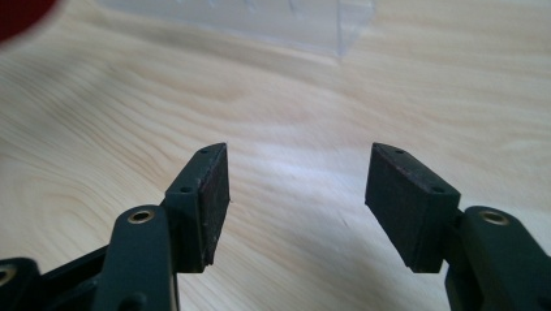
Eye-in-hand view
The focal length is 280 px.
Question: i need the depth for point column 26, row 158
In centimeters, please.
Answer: approx. 20.7cm

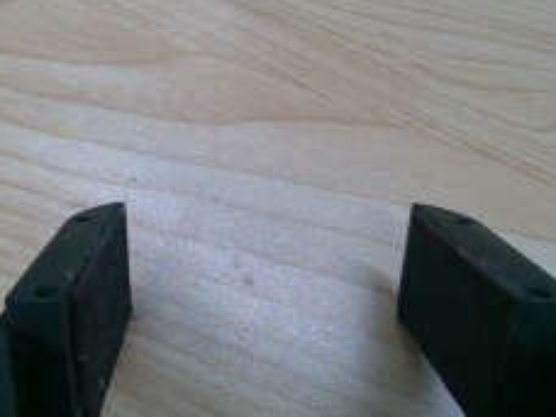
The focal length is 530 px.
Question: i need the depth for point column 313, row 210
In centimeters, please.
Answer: approx. 12.3cm

